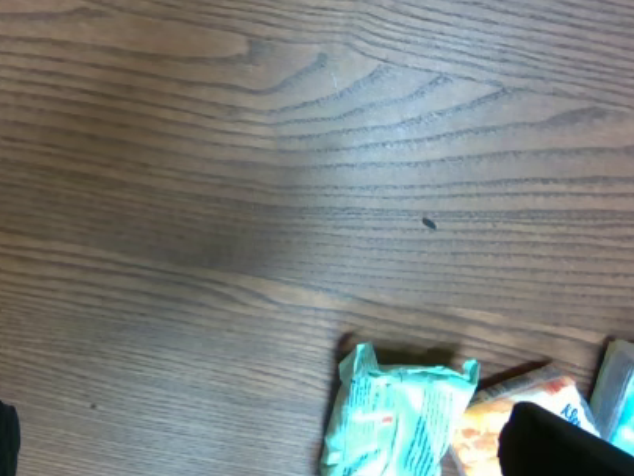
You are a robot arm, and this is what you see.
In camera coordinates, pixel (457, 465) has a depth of 12.6 inches.
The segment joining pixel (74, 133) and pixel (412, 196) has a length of 7.1 inches.
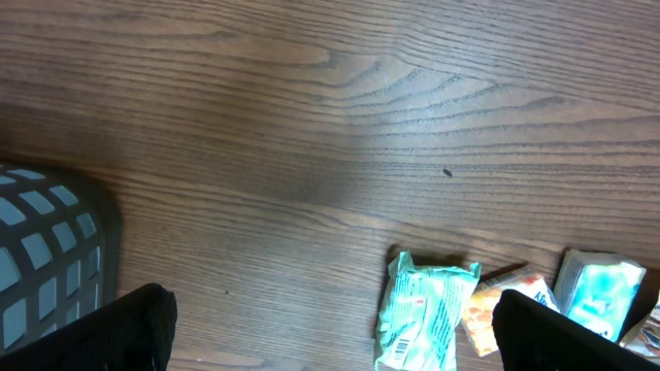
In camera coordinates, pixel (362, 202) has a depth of 11.1 inches.
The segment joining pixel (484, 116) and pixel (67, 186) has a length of 12.6 inches.
